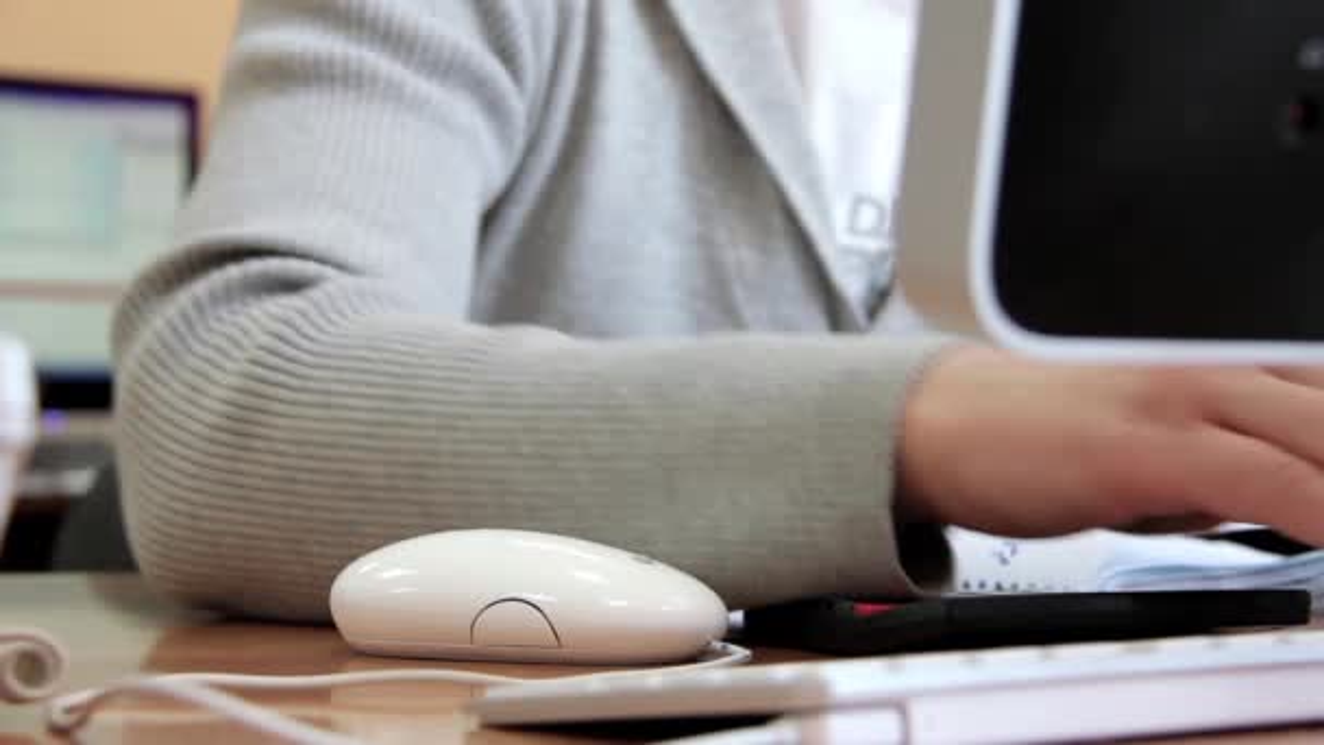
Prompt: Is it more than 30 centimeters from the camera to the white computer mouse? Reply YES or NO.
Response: YES

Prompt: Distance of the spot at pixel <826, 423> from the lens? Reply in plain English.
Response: I'd estimate 66.9 centimeters.

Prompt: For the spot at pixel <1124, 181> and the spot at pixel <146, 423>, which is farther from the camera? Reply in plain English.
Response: It's the spot at pixel <146, 423>.

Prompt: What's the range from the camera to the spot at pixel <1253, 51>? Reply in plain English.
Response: It's about 48.1 centimeters away.

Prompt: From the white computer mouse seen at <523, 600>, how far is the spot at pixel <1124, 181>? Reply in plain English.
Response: 23.1 centimeters

